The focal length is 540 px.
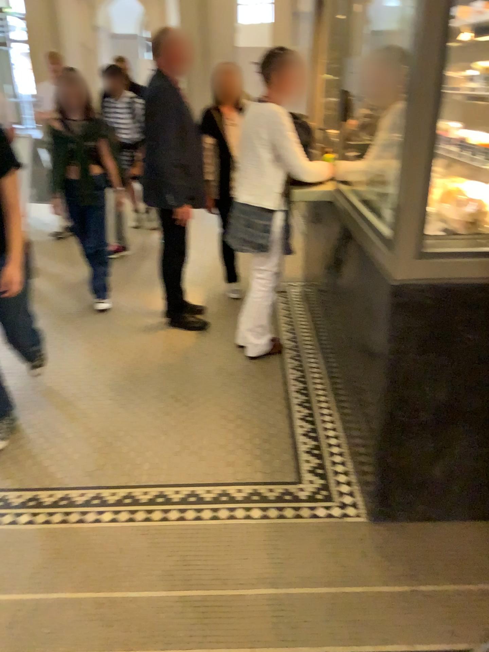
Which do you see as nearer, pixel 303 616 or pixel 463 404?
pixel 303 616

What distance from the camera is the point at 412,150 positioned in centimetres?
146

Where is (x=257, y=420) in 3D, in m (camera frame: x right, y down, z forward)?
(0.06, 0.47, 2.62)

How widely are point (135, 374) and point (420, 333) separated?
1.80 meters

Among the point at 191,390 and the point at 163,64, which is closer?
the point at 191,390

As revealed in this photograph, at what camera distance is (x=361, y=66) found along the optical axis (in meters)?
2.50

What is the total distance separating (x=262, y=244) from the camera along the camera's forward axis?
2816 mm

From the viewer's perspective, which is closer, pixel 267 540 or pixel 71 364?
pixel 267 540

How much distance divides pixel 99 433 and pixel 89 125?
2.38 meters

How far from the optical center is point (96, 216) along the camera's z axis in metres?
3.92

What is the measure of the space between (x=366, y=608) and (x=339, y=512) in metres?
0.41

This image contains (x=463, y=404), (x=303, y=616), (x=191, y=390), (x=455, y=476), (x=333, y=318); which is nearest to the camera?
(x=303, y=616)

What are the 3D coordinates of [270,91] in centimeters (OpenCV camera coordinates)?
(12, -112, 261)

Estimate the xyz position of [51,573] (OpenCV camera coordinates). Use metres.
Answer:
(-0.65, 0.83, 1.81)

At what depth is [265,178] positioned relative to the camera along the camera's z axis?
2.69m

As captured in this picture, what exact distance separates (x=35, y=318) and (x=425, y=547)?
2086mm

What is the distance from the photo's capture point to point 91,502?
2123 millimetres

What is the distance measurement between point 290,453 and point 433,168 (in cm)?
130

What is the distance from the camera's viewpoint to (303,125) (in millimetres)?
2803

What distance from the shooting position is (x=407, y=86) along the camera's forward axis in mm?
1411

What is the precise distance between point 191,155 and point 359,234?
1.58 metres

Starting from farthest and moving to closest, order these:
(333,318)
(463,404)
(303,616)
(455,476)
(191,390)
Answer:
(191,390) > (333,318) > (455,476) > (463,404) > (303,616)

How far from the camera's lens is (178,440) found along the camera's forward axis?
97.6 inches
